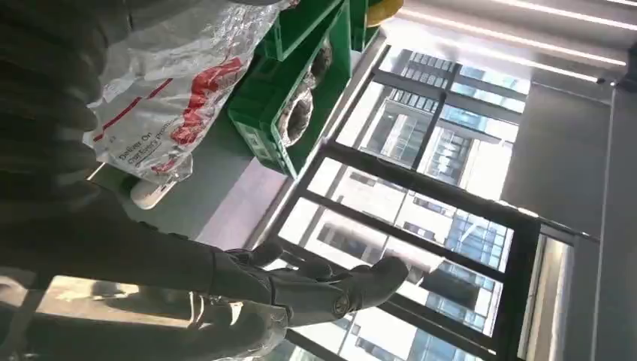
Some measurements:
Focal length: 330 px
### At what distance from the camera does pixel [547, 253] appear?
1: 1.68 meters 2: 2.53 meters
2

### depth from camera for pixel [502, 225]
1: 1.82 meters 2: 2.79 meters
2

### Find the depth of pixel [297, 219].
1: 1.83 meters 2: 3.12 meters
2

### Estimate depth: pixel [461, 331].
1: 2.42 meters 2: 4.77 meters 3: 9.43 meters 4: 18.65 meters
1

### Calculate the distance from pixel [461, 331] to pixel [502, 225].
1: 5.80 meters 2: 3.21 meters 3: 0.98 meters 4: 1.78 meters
3

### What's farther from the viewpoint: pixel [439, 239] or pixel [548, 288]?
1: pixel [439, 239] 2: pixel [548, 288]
1

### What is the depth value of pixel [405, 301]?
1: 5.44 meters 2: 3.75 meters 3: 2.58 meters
3

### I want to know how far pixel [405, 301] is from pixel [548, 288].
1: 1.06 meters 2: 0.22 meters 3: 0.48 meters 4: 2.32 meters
1

